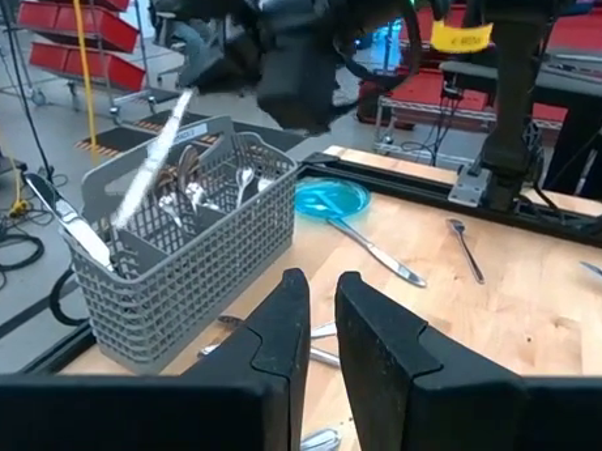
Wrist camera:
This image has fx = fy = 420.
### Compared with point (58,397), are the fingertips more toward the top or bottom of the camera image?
Top

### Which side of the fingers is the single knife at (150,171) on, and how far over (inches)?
Left 6.2 in

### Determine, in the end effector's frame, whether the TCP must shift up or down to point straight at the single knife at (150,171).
Down

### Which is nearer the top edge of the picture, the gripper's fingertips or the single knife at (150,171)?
The single knife at (150,171)

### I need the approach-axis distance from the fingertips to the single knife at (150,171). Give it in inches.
13.6 in

